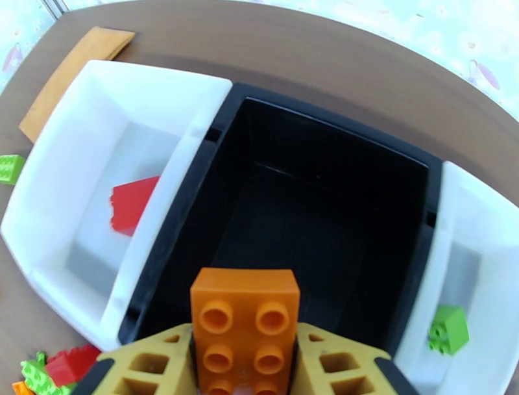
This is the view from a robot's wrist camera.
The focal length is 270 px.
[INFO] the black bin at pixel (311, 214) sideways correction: Right: 4.0 cm.
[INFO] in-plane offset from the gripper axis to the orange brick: Left: 0.4 cm, then up: 2.4 cm.
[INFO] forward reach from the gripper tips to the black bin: 10.4 cm.
